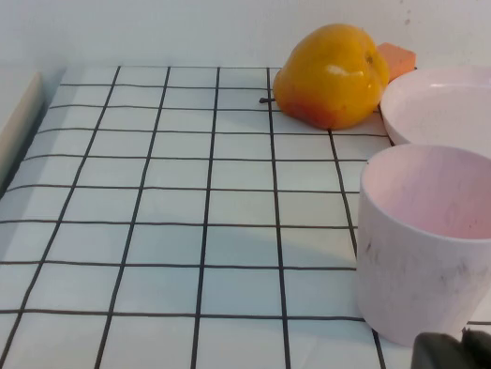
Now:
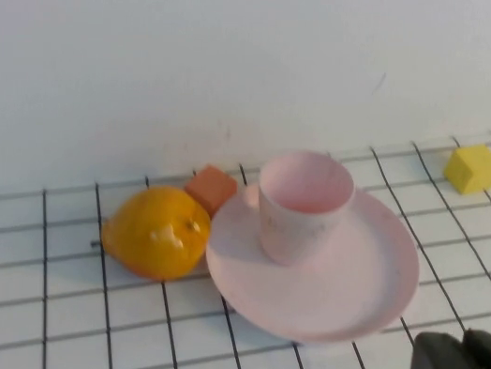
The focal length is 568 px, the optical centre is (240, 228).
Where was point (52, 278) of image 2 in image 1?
[221, 121]
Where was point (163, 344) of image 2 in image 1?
[329, 175]
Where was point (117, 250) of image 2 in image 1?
[291, 82]
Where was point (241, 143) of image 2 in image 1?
[420, 33]
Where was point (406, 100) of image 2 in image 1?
out of view
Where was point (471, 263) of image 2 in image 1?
out of view
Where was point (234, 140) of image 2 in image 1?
[413, 28]
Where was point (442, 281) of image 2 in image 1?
out of view
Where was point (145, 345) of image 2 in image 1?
[310, 174]
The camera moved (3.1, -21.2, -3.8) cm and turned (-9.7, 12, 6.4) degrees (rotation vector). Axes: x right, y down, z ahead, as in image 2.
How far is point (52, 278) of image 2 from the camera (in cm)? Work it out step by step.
Match in image 1: (221, 121)
Lens distortion: small
Corrected for the turn = (221, 121) rotated by (9.7, -12, -6.4) degrees = (77, 22)
Parallax in y = 22 - 278 = -256 px
Pixels from centre = 22 - 228 = -206 px
Depth = (focal length · move down - pixels from centre · move ahead) / parallax = (568 · (-21.2) - (-206) · (-3.8)) / (-256) = (-12041.6 - 782.8) / (-256) = -12824.4 / (-256) = 50.1 cm
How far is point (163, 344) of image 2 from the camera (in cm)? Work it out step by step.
Match in image 1: (329, 175)
Lens distortion: small
Corrected for the turn = (329, 175) rotated by (9.7, -12, -6.4) degrees = (198, 73)
Parallax in y = 73 - 344 = -271 px
Pixels from centre = 73 - 228 = -155 px
Depth = (focal length · move down - pixels from centre · move ahead) / parallax = (568 · (-21.2) - (-155) · (-3.8)) / (-271) = (-12041.6 - 589) / (-271) = -12630.6 / (-271) = 46.6 cm
